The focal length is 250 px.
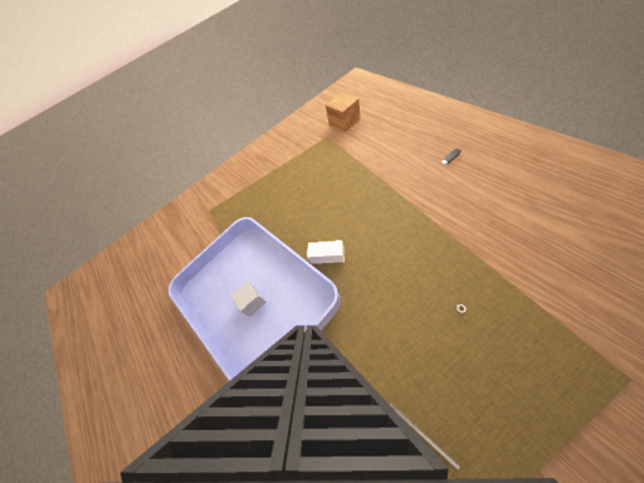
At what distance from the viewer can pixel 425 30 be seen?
216.5cm

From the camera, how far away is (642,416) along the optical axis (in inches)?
9.47

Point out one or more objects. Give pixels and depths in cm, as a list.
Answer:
- block (326,252): 37.0 cm
- plug (450,156): 44.0 cm
- tray (273,281): 38.9 cm
- cube (344,112): 50.0 cm

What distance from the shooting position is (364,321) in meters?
0.334

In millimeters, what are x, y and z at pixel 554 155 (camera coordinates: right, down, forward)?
(376, -140, 405)

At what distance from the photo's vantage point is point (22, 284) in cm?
161.2

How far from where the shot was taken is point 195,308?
39.3cm

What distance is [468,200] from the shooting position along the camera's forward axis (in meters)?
0.396

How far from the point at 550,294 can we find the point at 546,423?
0.463ft

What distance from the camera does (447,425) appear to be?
264 millimetres

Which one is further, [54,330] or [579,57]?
[579,57]

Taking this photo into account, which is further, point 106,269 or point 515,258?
point 106,269

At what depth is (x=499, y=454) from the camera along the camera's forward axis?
0.246 m

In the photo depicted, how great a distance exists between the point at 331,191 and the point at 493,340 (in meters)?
0.323

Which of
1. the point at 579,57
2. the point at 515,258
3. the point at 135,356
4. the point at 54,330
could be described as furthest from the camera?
the point at 579,57

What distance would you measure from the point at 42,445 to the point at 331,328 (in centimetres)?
162.7

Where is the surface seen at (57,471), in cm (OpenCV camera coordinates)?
(-108.1, 93.8, 102.1)

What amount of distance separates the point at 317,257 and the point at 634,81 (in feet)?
7.430
